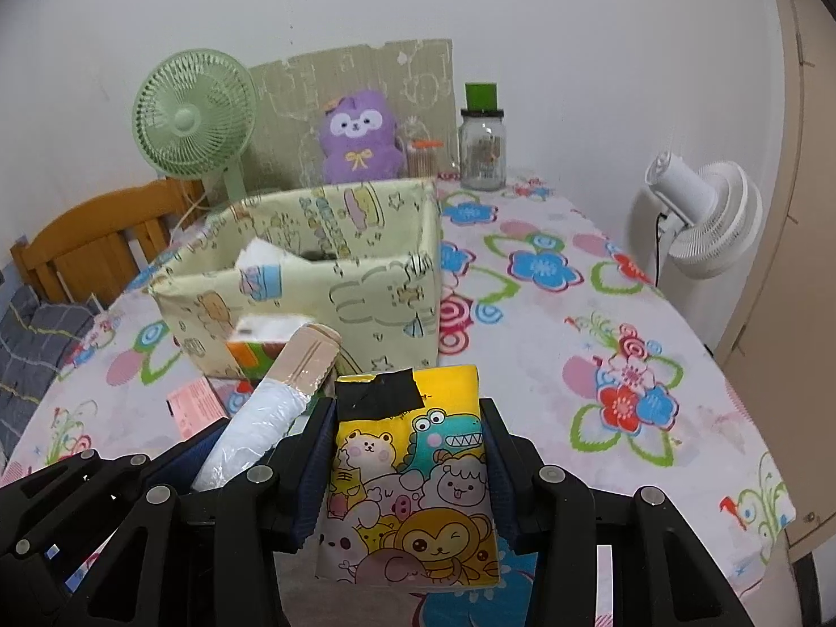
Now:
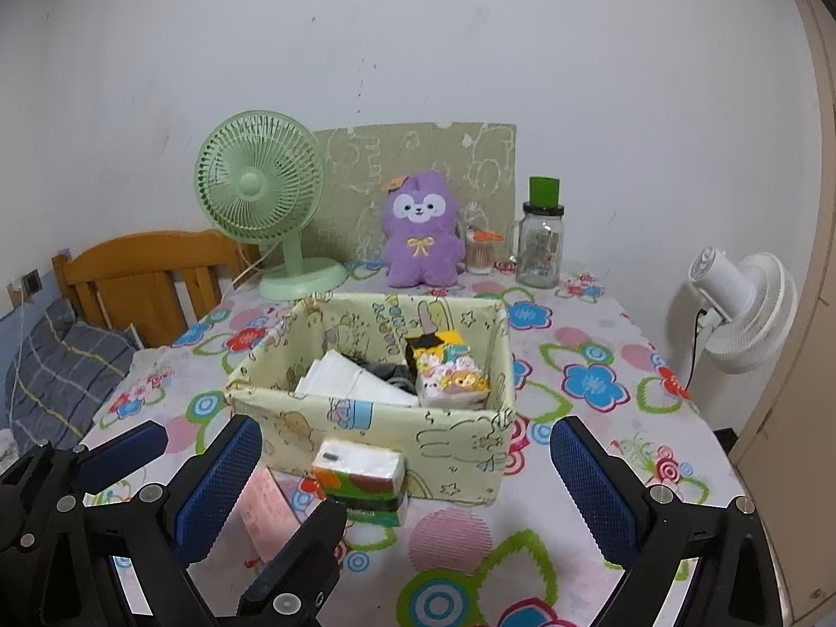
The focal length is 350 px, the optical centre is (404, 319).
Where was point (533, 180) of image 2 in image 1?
[469, 86]
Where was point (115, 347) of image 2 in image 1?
[78, 319]
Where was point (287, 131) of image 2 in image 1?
[217, 65]
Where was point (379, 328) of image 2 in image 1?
[309, 223]
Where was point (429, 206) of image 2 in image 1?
[366, 121]
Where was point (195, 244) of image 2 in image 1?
[143, 197]
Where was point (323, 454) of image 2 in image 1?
[238, 330]
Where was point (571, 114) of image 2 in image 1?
[509, 26]
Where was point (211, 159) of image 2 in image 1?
[147, 104]
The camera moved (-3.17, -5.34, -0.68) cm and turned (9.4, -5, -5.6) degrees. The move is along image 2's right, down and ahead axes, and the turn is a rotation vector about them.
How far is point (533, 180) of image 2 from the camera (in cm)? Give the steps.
Same point in image 1: (469, 86)
Lens distortion: too large to triangulate
Estimated depth ~ 50.5 cm
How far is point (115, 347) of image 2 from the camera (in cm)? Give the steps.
Same point in image 1: (78, 319)
Lens distortion: too large to triangulate
Estimated depth ~ 74.3 cm
